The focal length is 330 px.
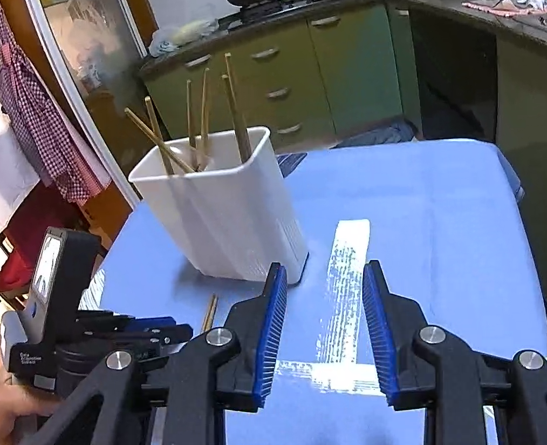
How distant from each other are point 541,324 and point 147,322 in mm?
375

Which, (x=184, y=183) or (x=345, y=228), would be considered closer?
(x=184, y=183)

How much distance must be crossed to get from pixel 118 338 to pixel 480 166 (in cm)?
45.3

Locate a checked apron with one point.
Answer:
[32,108]

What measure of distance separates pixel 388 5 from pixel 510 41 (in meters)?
0.934

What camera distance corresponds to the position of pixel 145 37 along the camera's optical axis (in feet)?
5.386

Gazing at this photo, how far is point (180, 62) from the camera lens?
4.834 ft

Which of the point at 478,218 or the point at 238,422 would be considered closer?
the point at 238,422

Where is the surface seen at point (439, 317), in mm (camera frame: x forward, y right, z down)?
(266, 147, 89)

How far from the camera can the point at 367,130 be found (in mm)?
1791

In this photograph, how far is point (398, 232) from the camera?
0.354 m

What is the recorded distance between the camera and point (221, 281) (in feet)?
1.292

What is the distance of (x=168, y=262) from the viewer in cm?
45.2

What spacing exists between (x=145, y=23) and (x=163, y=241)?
1.785 m

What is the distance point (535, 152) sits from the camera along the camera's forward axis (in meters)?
0.631

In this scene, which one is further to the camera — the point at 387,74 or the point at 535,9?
the point at 387,74

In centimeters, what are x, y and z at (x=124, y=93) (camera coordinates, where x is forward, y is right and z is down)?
(138.6, -72.7, -58.5)

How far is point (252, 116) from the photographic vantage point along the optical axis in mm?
1699
